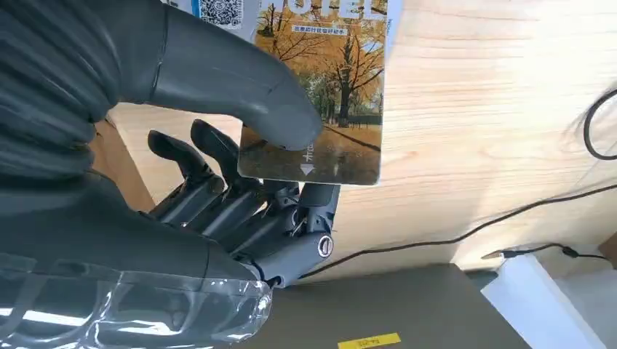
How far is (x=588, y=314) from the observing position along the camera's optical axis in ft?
2.03

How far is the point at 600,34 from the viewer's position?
0.23 meters

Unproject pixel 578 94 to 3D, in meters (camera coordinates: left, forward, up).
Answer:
(-0.240, 0.277, 0.073)

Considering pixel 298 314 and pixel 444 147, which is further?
pixel 298 314

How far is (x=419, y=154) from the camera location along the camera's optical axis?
0.29 m

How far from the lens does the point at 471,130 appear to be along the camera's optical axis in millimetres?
284

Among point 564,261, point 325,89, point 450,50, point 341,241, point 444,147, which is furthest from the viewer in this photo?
point 564,261

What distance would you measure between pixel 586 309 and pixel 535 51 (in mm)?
659

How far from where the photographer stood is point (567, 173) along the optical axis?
37.1cm

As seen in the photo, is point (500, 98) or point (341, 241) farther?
point (341, 241)

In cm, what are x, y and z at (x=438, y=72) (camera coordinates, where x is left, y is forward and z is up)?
(-9.5, 23.0, 7.7)

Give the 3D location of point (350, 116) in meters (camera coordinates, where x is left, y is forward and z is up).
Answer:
(-0.015, 0.114, 0.022)

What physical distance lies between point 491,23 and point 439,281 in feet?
1.13

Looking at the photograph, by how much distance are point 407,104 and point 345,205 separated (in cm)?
12.4

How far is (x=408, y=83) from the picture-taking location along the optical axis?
0.763 feet

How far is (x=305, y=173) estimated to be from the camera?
116 mm

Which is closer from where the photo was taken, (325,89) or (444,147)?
(325,89)

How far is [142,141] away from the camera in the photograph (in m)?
0.23

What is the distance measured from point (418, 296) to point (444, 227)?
98 millimetres

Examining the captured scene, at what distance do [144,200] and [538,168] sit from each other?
40.7cm

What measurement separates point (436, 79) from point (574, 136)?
201 millimetres

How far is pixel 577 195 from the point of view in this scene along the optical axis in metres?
0.42

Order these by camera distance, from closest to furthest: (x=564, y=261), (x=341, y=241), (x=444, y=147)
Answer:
1. (x=444, y=147)
2. (x=341, y=241)
3. (x=564, y=261)
